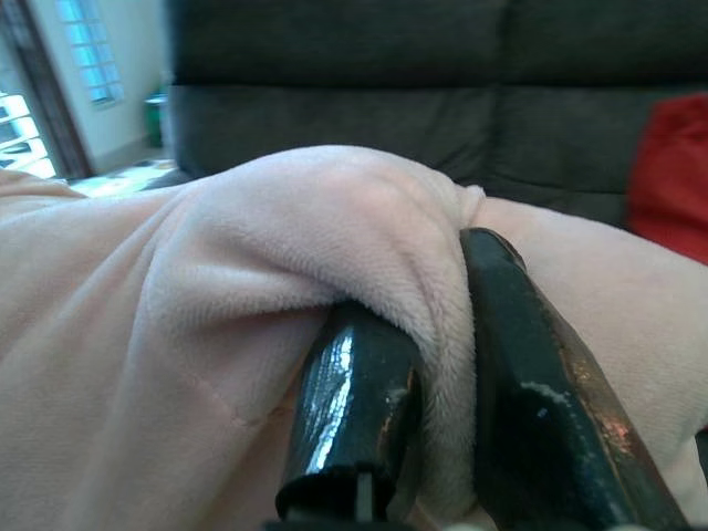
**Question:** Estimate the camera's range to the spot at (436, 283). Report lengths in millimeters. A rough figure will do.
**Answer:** 63

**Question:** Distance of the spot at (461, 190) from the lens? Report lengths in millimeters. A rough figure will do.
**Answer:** 112

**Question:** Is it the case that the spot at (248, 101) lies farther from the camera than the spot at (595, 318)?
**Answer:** yes

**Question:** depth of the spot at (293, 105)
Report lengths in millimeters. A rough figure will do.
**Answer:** 890

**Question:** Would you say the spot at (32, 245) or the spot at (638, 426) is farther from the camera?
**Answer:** spot at (32, 245)

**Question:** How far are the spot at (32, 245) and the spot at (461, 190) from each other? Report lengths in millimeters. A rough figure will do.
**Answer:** 114

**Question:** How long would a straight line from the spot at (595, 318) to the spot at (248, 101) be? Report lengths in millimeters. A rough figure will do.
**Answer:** 914

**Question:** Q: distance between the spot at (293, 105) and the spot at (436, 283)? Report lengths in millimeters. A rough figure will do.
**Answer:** 888

